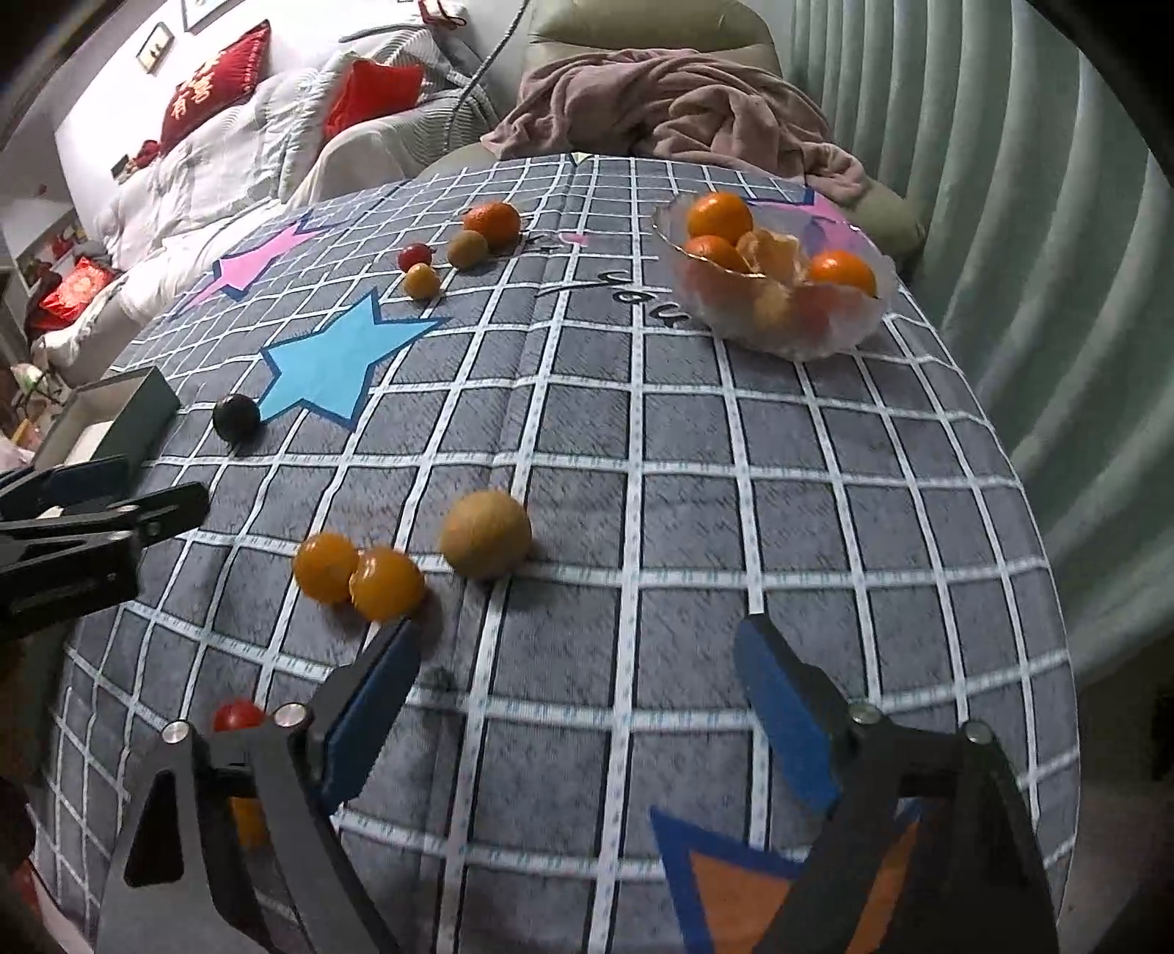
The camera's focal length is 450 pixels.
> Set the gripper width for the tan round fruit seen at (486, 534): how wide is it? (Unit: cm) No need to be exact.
roughly 3cm
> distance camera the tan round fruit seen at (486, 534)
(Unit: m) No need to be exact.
Close to 0.12m.
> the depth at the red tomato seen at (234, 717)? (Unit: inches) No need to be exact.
Close to 4in.
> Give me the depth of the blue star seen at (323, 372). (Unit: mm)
The camera is 206mm from the blue star seen at (323, 372).
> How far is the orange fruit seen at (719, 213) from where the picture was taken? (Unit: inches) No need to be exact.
The camera is 7in from the orange fruit seen at (719, 213).
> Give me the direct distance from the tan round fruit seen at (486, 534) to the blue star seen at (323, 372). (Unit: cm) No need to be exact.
Roughly 16cm in a straight line.
